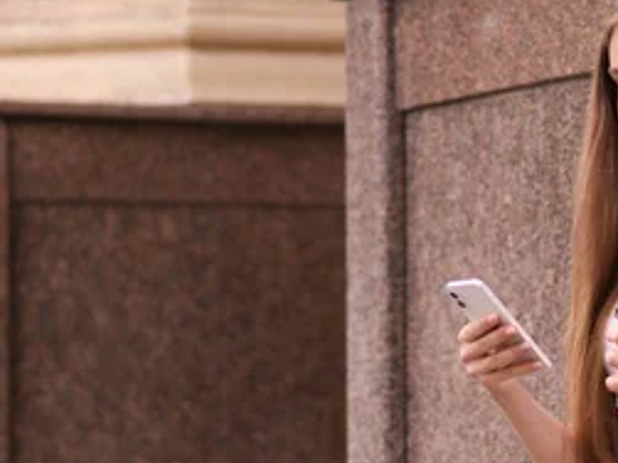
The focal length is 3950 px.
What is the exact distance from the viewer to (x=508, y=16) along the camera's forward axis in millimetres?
7230

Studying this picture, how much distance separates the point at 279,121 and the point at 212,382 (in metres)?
0.72

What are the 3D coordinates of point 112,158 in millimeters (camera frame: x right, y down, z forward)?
(-514, -190, 10330)

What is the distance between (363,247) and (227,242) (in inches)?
92.1

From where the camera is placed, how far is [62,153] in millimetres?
10272

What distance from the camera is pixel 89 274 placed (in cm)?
1032

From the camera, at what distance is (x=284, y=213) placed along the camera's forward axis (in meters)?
10.5

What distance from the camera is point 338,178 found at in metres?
10.5

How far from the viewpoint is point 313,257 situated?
34.6 feet

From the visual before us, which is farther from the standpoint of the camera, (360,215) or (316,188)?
(316,188)

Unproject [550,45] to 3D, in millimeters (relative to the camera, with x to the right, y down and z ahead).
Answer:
(429, -331, 7024)

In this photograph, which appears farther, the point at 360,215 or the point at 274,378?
the point at 274,378

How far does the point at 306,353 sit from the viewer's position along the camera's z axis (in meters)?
10.5

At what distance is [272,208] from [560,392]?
354 cm

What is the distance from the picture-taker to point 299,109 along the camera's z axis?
1055 centimetres

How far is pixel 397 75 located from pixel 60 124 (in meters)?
2.46

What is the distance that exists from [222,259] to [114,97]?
0.68 meters

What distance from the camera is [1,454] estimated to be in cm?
1016

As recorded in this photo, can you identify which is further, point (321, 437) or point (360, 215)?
point (321, 437)

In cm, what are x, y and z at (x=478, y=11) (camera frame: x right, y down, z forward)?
(32, -41, 742)

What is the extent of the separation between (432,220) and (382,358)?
36cm
